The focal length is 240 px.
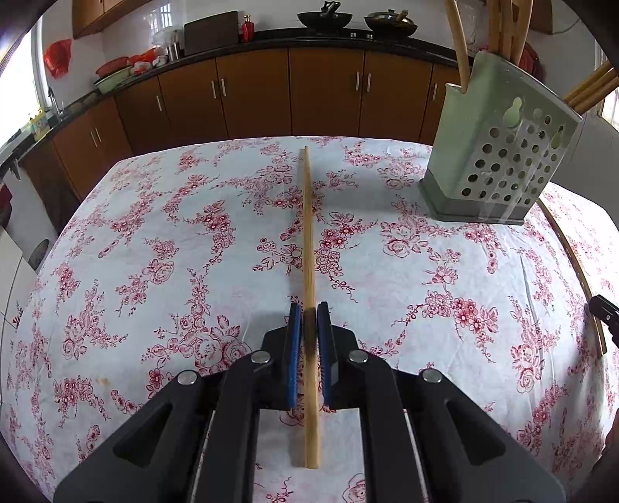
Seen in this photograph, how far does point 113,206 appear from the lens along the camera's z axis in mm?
200

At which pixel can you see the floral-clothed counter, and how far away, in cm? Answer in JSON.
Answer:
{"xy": [154, 251], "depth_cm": 16.0}

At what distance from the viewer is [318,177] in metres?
0.211

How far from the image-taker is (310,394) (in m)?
0.101

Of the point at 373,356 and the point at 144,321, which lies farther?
the point at 144,321

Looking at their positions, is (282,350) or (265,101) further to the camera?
(265,101)

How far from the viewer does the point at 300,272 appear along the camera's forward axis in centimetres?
14.9

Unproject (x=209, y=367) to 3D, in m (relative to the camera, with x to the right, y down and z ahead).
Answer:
(-0.053, 0.062, 0.109)

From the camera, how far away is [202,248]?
6.35 inches

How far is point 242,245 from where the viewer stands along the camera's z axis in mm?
163

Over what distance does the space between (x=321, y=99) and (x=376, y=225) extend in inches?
46.76

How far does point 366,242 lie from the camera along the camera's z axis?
0.537 feet

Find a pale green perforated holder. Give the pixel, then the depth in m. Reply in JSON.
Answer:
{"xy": [499, 154], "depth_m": 0.125}

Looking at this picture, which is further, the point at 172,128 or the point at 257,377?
the point at 172,128

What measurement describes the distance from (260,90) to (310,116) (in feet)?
1.015

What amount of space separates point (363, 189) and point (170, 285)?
0.562 feet

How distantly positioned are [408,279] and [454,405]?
0.324ft

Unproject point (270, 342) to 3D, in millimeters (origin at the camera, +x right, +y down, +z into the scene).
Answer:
(-16, 37, 92)

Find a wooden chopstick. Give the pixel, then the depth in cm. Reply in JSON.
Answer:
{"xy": [308, 232], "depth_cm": 16.6}

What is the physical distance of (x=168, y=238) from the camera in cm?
16.8
